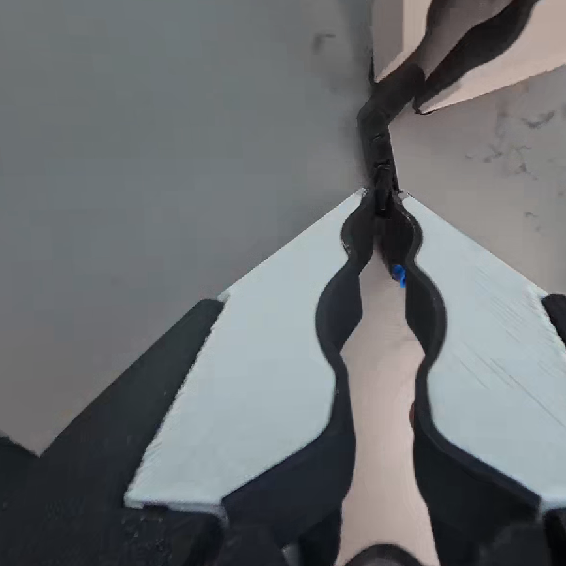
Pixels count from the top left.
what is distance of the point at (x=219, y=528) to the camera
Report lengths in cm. 6.7 centimetres.
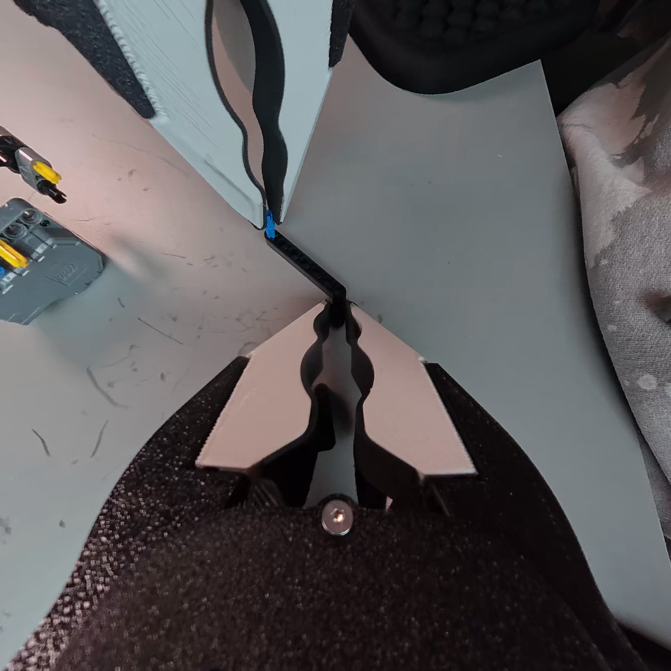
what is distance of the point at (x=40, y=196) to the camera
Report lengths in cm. 15.2 centimetres.
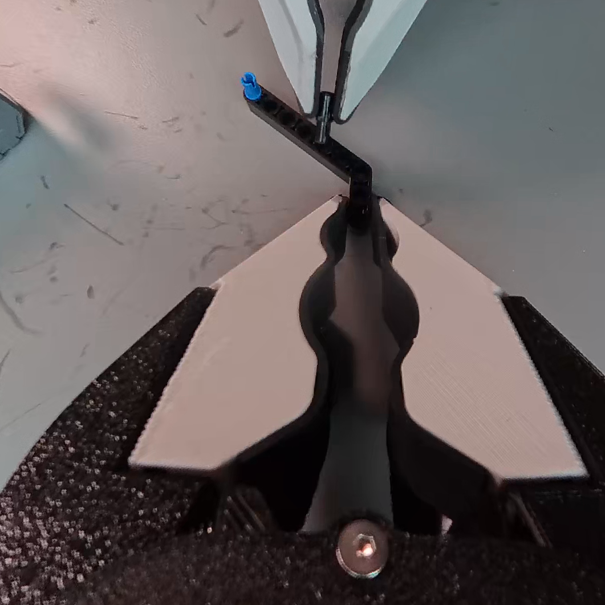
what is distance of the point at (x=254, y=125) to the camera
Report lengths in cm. 16.3 centimetres.
